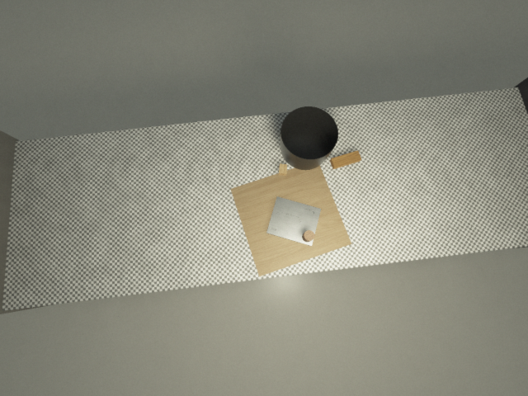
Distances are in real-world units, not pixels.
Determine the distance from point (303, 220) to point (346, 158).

11.0 inches

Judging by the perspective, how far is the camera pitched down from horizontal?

77 deg

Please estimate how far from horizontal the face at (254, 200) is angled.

0 deg

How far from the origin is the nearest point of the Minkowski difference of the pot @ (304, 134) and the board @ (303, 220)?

4.8 inches

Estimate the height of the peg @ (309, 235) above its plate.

2.1 inches

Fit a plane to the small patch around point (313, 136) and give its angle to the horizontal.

0 deg

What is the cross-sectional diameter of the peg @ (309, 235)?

1.4 inches

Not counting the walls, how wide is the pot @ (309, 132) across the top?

7.6 inches

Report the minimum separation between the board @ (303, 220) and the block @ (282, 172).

3.3 inches

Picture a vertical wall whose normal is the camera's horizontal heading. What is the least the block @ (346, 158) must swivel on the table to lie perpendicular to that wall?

72 deg

